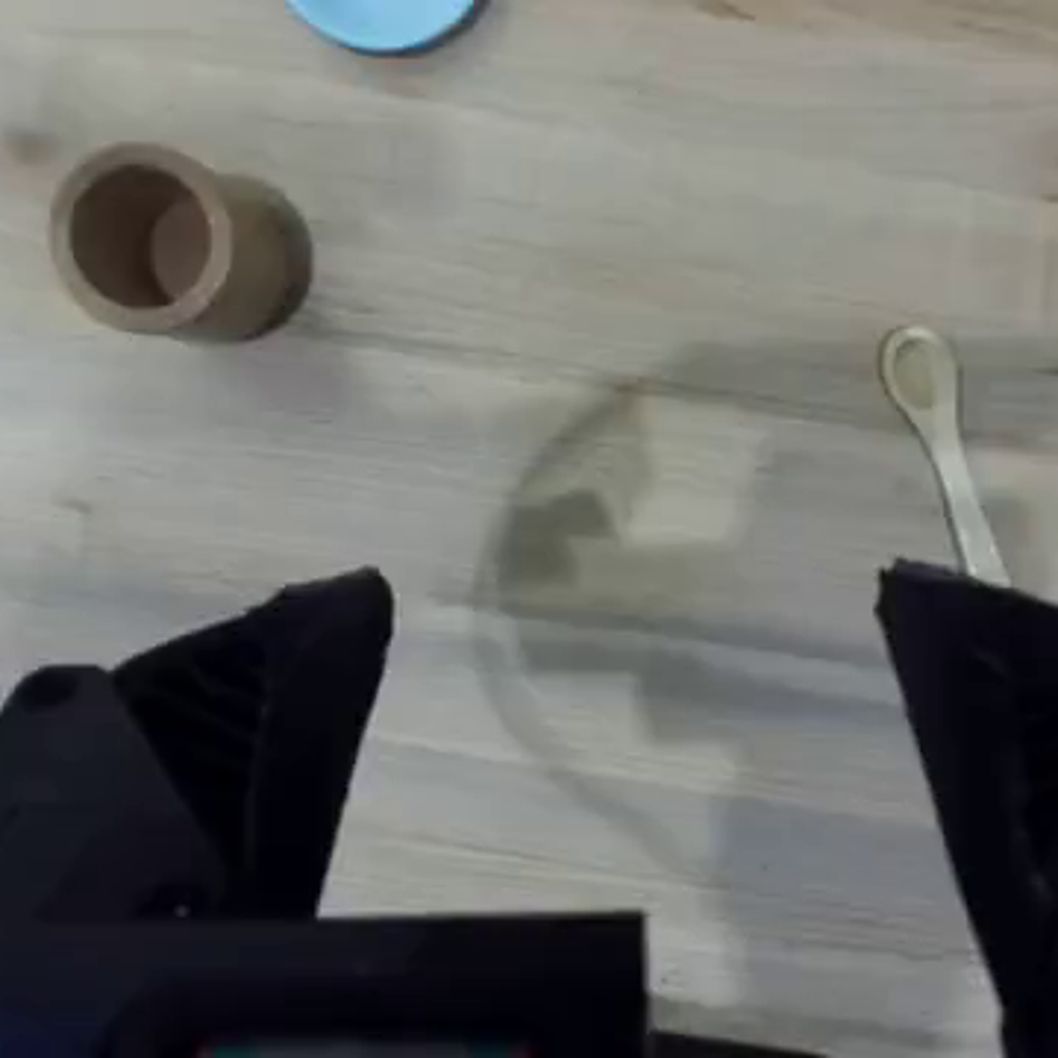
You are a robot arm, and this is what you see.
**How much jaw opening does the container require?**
Roughly 55mm

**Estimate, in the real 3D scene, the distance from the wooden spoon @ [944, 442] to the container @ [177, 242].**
Roughly 291mm

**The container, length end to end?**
Roughly 86mm

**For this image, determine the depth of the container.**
Roughly 393mm

